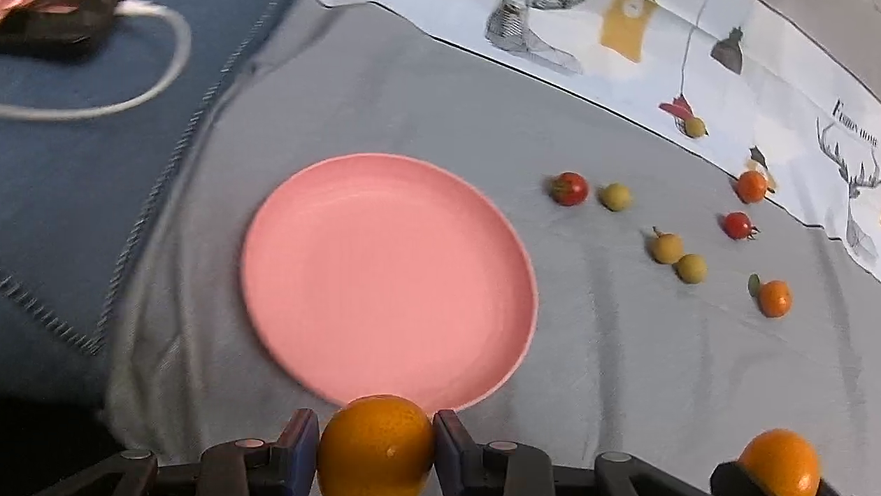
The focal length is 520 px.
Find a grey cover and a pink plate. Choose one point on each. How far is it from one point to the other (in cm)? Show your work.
Grey cover: pixel (642, 363), depth ≈ 37.6 cm
Pink plate: pixel (382, 274), depth ≈ 36.1 cm
Difference across the image ≈ 22.0 cm
Depth difference = 37.6 - 36.1 = 1.5 cm
Distance = √(difference across the image² + depth difference²) = √(22.0² + 1.5²) = 22.1 cm
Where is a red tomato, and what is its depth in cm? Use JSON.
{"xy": [568, 189], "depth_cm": 43.0}
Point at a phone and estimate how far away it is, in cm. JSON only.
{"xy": [25, 9], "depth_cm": 19.8}
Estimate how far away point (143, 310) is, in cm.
29.7
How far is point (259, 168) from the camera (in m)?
0.36
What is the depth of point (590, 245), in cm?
42.6
